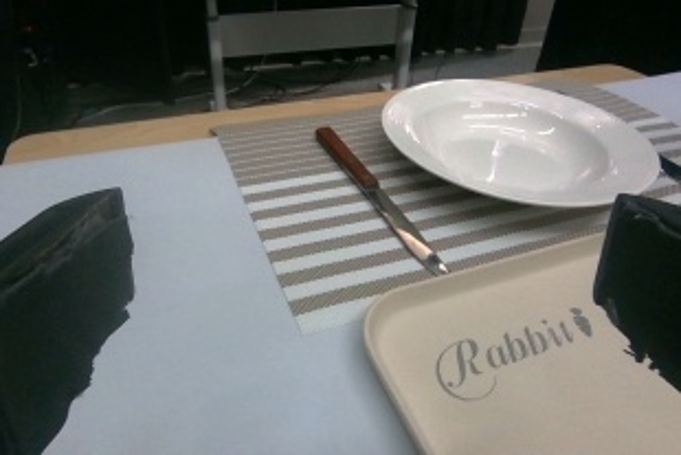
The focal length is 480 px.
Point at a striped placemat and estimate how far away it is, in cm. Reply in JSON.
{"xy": [343, 262], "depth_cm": 30.4}
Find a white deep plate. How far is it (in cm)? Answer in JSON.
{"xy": [515, 141], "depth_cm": 43.2}
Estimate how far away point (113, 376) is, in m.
0.23
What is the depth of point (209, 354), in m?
0.24
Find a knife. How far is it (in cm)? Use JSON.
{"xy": [367, 185], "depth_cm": 36.5}
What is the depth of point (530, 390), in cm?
22.9
